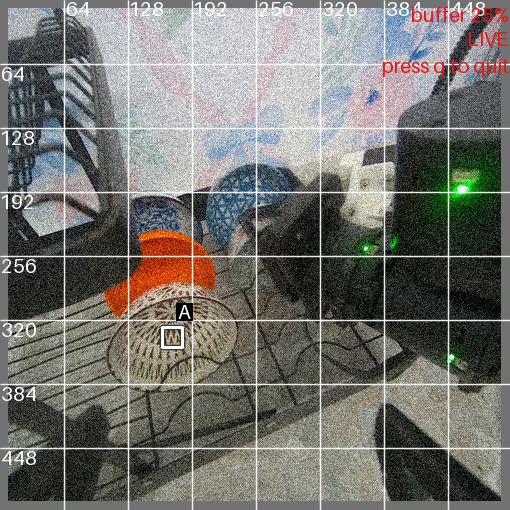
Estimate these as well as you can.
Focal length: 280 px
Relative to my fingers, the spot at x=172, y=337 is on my left.
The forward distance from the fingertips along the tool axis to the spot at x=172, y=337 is 166 mm.
